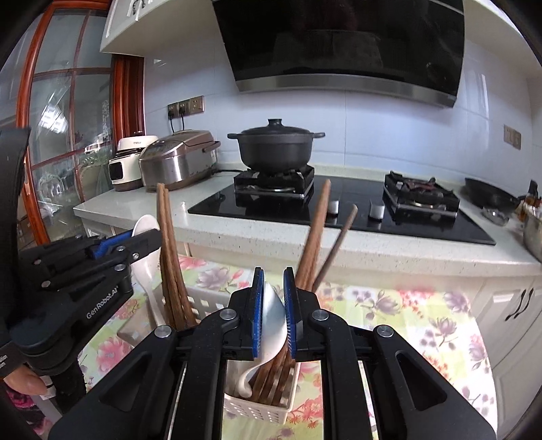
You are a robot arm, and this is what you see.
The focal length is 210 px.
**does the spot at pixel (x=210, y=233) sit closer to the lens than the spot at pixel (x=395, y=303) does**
No.

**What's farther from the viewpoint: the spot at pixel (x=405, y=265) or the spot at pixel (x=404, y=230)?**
spot at pixel (x=404, y=230)

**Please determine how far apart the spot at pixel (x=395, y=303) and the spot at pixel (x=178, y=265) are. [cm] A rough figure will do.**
37

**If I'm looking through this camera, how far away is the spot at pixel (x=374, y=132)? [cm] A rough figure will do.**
73

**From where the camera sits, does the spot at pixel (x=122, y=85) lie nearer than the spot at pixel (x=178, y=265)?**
No.

